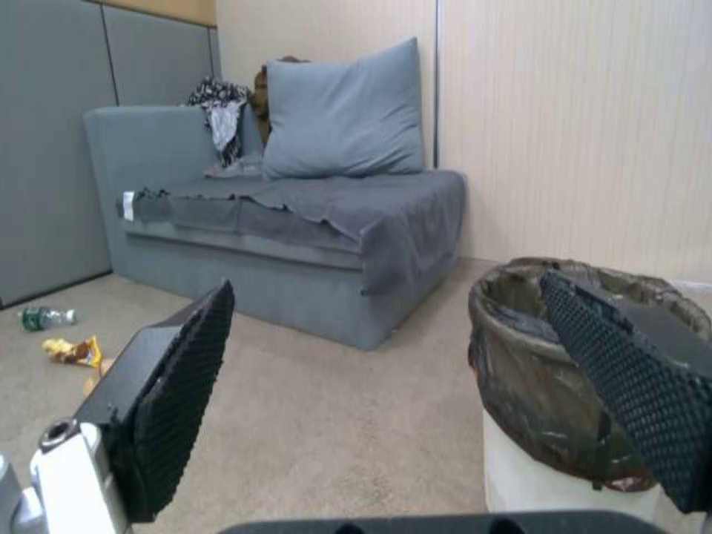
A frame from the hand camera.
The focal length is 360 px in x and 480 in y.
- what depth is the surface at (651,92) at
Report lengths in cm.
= 110.6
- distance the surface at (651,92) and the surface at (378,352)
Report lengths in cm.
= 104.7
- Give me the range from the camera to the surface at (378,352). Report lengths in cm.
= 92.0
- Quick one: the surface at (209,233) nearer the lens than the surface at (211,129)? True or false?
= true
